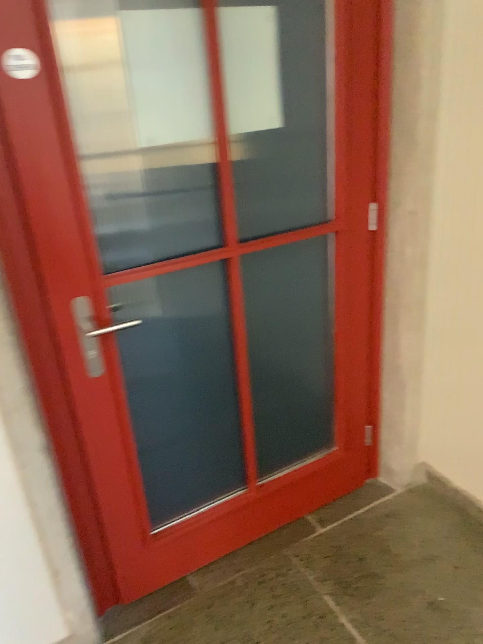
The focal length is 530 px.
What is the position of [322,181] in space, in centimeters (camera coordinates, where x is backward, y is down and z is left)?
(-164, -41, -25)

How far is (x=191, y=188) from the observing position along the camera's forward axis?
145 cm

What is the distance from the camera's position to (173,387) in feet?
5.32

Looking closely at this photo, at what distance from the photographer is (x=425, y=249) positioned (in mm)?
1828

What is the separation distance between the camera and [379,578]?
5.75 ft

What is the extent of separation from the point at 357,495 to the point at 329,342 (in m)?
0.68

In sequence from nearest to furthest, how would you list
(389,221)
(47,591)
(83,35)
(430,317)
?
(83,35) < (47,591) < (389,221) < (430,317)

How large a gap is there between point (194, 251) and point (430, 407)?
115 centimetres

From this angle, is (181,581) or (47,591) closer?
(47,591)

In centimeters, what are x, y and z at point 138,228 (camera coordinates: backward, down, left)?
(-139, -22, 27)

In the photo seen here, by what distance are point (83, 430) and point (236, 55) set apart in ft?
3.56

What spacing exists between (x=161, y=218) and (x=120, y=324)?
306mm

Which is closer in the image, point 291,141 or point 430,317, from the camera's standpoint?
point 291,141

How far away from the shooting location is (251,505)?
6.22 feet

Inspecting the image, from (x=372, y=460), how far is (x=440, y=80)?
4.60ft

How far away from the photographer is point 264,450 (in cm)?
188

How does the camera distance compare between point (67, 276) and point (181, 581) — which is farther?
point (181, 581)

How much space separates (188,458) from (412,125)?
125cm

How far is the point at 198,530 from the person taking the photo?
1809mm

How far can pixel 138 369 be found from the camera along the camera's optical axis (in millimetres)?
1532

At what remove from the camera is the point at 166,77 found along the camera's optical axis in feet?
4.32

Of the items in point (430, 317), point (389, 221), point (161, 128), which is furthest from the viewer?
point (430, 317)

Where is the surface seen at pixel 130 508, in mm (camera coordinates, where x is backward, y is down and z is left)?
(-1621, 587, 333)
